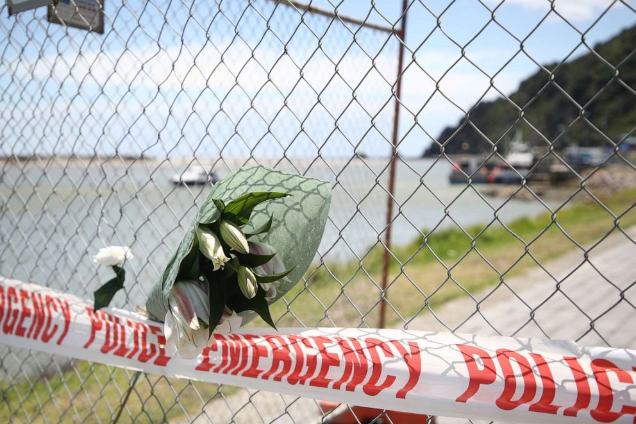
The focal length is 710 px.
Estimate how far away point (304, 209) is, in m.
1.103
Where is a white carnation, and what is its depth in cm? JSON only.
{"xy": [113, 255], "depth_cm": 126.7}
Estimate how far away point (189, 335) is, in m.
0.996
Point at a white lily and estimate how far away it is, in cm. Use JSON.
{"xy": [187, 319], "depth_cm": 99.5}
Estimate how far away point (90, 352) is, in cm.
132.8
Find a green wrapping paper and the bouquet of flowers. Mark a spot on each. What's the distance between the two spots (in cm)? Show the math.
Green wrapping paper: pixel (283, 231), depth ≈ 109.9 cm
Bouquet of flowers: pixel (240, 254), depth ≈ 102.3 cm
Gap in the image plane ≈ 6.6 cm
Depth gap = 109.9 - 102.3 = 7.6 cm
Total distance = sqrt(gap in the image plane^2 + depth gap^2) = sqrt(6.6^2 + 7.6^2) = 10.1 cm
